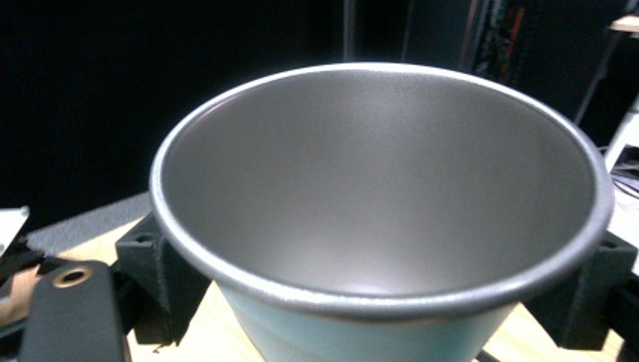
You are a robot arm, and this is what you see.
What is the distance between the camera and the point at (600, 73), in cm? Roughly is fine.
124 centimeters

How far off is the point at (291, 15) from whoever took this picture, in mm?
1184 millimeters

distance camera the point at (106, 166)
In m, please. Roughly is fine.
1.02 meters

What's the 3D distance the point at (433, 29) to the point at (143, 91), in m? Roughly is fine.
1.08 meters

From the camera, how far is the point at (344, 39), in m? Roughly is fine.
1.31 meters

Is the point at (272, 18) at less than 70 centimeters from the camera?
No

